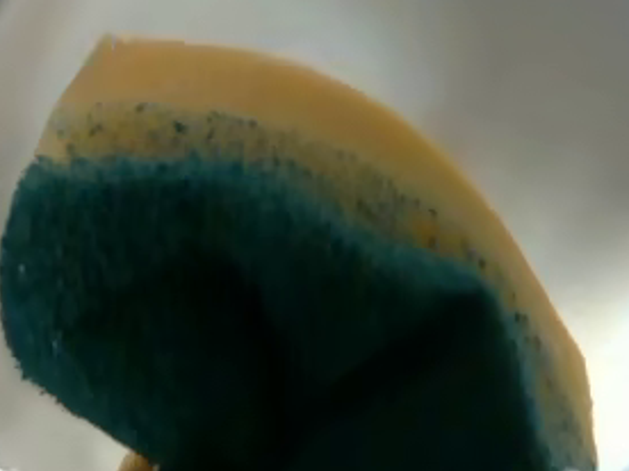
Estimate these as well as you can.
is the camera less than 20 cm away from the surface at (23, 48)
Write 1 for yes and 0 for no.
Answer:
1
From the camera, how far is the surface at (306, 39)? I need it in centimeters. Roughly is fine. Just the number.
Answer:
14
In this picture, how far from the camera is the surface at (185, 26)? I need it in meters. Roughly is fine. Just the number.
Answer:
0.14
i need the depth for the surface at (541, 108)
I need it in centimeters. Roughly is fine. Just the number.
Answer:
15
